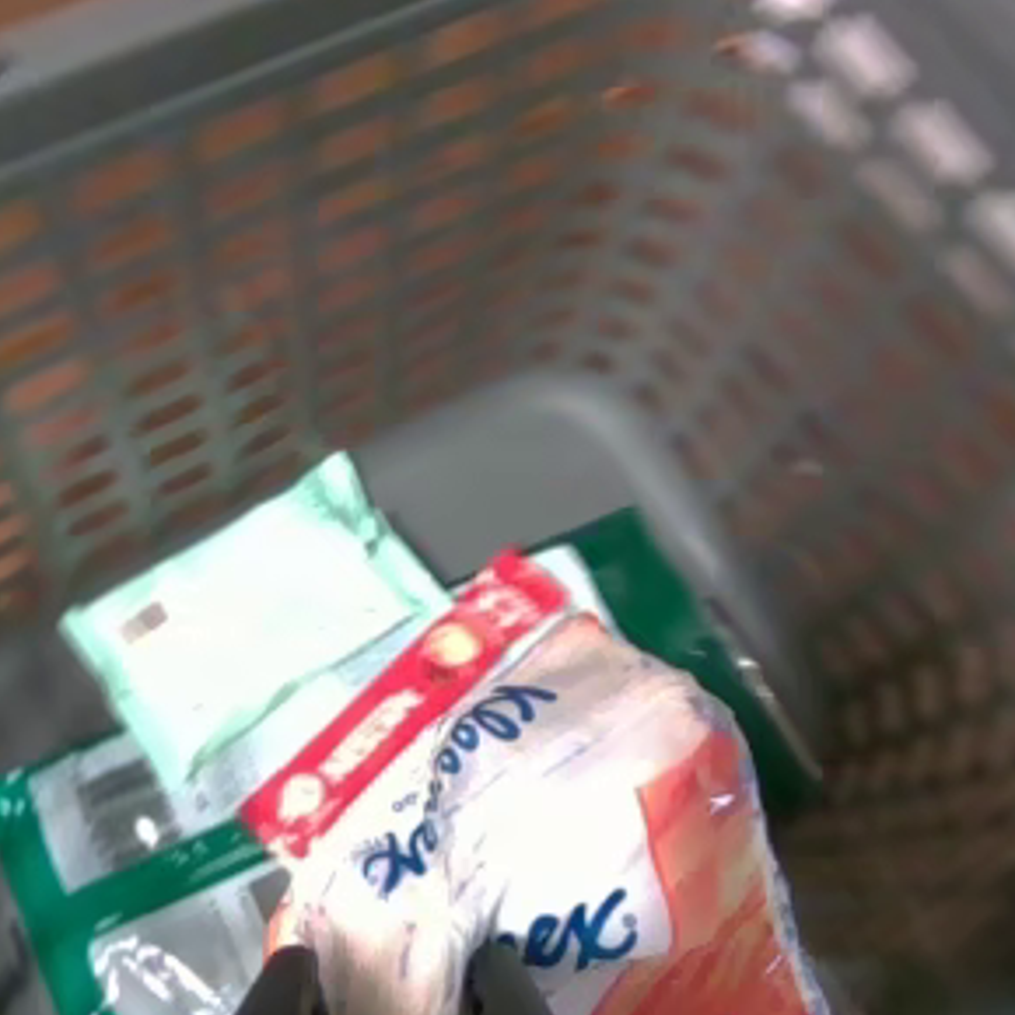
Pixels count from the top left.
The pale green pouch is how far from the camera? (in cm)
45 centimetres
Let me know the length of the pale green pouch. (in cm)
13 centimetres
